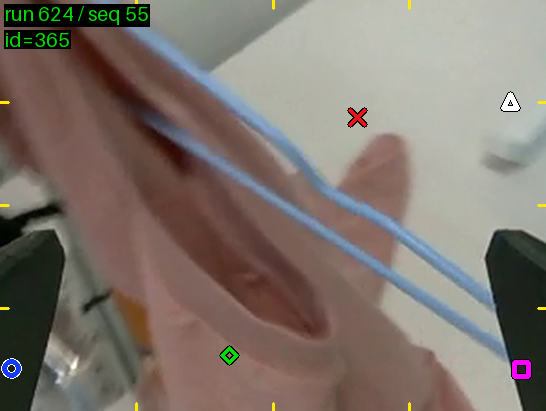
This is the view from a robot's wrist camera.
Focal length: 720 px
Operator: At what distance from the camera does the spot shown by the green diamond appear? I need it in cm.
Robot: Its depth is about 30.6 cm.
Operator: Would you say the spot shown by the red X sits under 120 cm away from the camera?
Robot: Yes
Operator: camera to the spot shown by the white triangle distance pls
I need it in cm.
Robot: It's roughly 61.4 cm from the lens.
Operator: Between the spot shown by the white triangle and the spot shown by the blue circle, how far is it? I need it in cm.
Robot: Around 56.3 cm, point to point.
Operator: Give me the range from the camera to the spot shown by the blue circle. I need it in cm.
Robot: Somewhere near 12.4 cm.
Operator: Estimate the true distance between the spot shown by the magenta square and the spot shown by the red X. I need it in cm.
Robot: Around 56.3 cm.
